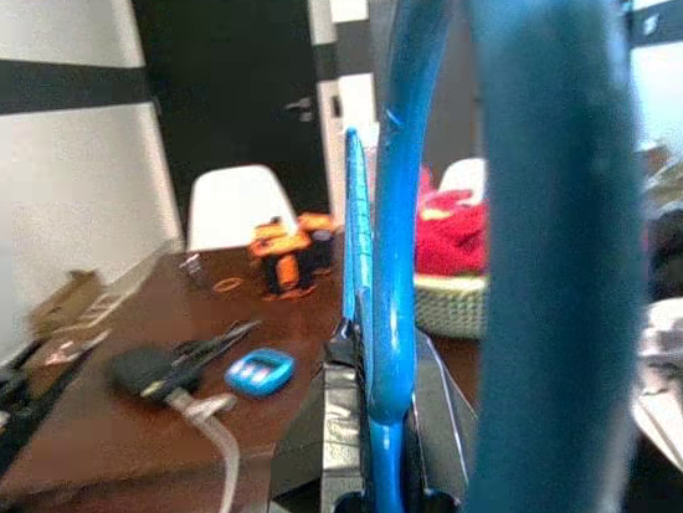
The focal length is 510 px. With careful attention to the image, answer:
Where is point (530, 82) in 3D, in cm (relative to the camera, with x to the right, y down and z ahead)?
(1.5, -1.4, 4.0)

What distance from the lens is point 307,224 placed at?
826mm

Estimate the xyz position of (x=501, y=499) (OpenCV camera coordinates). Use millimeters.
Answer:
(14, 21, 44)

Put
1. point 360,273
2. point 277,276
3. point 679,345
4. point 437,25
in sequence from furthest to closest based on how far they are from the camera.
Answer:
point 277,276
point 679,345
point 360,273
point 437,25

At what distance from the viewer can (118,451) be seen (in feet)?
1.540

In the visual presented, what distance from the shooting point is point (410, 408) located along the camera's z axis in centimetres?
7.3

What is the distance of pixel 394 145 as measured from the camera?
0.241 feet

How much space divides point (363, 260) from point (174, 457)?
41.2cm

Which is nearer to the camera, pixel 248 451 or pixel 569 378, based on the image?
pixel 569 378

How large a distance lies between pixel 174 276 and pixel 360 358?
88.5cm

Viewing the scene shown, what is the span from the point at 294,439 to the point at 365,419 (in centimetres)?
1.1

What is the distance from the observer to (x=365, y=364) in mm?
81

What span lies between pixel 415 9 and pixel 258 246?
2.403 feet

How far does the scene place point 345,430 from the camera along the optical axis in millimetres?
71

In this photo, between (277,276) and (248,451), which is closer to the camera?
(248,451)

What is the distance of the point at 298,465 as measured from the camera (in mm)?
68

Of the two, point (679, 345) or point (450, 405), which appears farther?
point (679, 345)

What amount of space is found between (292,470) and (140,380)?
539mm

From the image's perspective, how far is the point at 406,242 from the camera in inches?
2.94

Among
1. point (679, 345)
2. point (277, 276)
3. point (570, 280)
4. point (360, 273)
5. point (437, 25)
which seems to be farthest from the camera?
point (277, 276)

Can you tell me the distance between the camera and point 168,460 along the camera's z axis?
1.482 feet

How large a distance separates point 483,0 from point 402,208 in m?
0.035

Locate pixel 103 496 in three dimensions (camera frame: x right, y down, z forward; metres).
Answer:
(-0.211, 0.213, 0.440)
